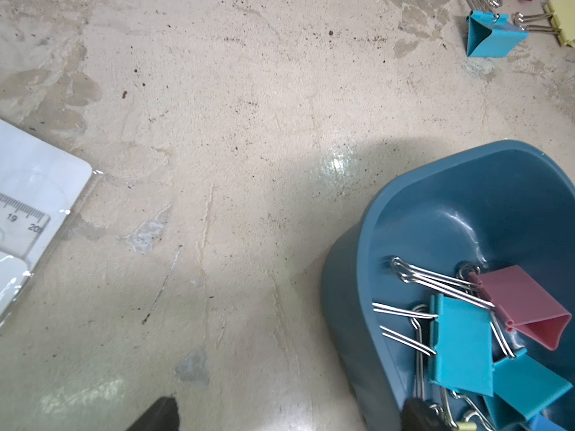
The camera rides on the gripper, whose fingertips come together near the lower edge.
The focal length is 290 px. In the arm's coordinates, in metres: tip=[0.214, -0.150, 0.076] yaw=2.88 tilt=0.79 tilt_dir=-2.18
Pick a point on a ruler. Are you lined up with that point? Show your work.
Ruler: pixel (10, 219)
Spot straight below the gripper: (259, 383)
Error right in the picture ≈ -0.115 m
Error up in the picture ≈ 0.070 m
Picture right, in the arm's axes = (cos(yaw), sin(yaw)) = (cos(2.88), sin(2.88)) = (-0.966, 0.259)
Picture up, in the arm's axes = (-sin(yaw), cos(yaw)) = (-0.259, -0.966)
Move = error right × picture right + error up × picture up = -0.115 × (-0.966, 0.259) + 0.070 × (-0.259, -0.966) = (0.093, -0.097) m
New position = tip + move = (0.214, -0.150) + (0.093, -0.097) = (0.307, -0.247) m
Length of the move = √(0.093² + (-0.097)²) = 0.134 m
Lined up (within 0.02 m)? 0.134 ≥ 0.02, so no
